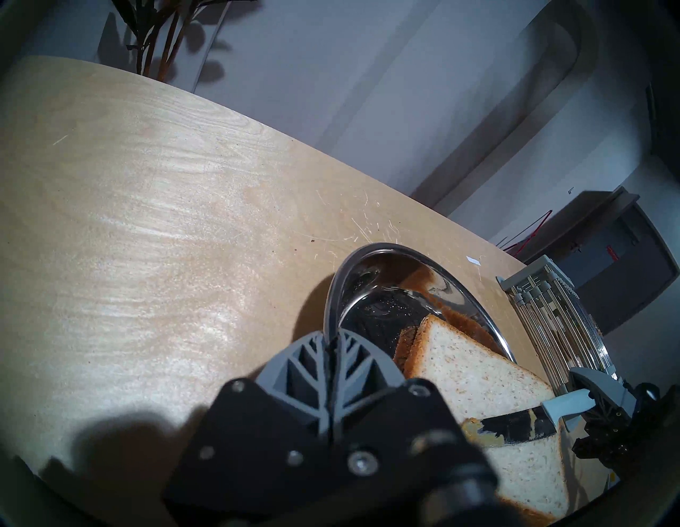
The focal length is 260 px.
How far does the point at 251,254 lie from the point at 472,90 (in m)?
2.04

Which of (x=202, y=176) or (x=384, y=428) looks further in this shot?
(x=202, y=176)

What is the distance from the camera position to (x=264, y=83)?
1.30 metres

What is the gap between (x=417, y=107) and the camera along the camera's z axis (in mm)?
1389

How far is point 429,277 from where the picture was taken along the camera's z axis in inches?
7.88

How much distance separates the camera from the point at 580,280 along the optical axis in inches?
129.39

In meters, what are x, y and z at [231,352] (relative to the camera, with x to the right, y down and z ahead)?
(-0.050, 0.043, 0.119)

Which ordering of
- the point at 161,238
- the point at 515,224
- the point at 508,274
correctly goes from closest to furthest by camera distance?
the point at 161,238 → the point at 508,274 → the point at 515,224

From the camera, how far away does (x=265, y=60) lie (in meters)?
1.21

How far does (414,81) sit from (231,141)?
1440mm

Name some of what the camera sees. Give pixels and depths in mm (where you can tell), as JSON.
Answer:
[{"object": "blade", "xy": [515, 425]}, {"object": "bread", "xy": [474, 378], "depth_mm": 142}]

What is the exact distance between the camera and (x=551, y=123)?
5.310 feet

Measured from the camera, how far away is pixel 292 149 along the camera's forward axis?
10.92 inches

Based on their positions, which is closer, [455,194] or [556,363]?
[556,363]

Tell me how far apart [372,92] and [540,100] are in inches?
59.14

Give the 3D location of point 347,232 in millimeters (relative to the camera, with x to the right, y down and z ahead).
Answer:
(12, -27, 242)

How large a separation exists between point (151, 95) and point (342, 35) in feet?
4.71

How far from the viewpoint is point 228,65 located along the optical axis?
1182 millimetres
